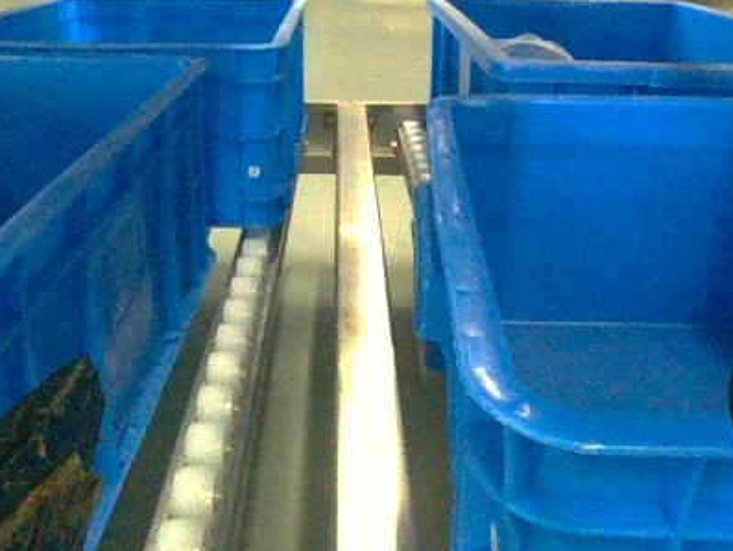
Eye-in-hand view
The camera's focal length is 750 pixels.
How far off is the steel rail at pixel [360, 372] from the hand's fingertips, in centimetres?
about 36.8 cm

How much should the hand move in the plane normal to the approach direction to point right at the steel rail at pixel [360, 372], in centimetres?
left: 0.3 cm / down: 24.6 cm

